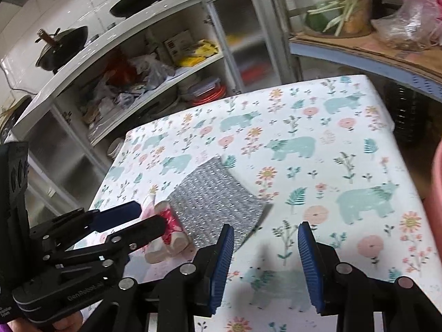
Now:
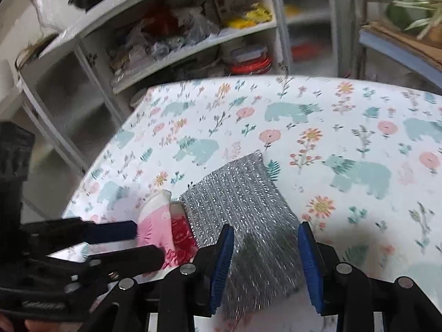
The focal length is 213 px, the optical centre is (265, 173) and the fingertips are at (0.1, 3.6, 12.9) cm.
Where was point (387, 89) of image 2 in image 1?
[308, 84]
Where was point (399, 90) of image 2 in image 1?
[318, 82]
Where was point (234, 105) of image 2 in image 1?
[197, 127]
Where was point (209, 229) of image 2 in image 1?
[190, 213]
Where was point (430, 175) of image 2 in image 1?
[348, 132]
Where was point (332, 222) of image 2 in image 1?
[276, 180]
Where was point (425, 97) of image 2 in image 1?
[341, 80]
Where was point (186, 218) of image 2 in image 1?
[172, 210]
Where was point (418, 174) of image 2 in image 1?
[338, 134]
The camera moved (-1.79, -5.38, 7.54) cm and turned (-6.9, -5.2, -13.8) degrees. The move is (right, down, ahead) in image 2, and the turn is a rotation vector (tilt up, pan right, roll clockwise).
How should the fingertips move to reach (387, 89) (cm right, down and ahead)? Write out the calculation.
In image 1: (308, 84)
Lens distortion: too large to triangulate
Depth by eye: about 22.8 cm
Right of the camera: about 15.9 cm
Down from the camera: about -10.9 cm
Offset = (right, down, depth) - fingertips = (15.9, -10.9, 22.8) - (0.1, 3.6, 12.9) = (15.8, -14.5, 9.9) cm
Between the fingers? no
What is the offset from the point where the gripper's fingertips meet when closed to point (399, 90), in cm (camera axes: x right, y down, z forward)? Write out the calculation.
In image 1: (318, 82)
Lens distortion: too large to triangulate
Depth by eye: about 22.2 cm
Right of the camera: about 17.6 cm
Down from the camera: about -10.8 cm
Offset = (right, down, depth) - fingertips = (17.6, -10.8, 22.2) - (0.1, 3.6, 12.9) = (17.5, -14.4, 9.3) cm
Between the fingers? no
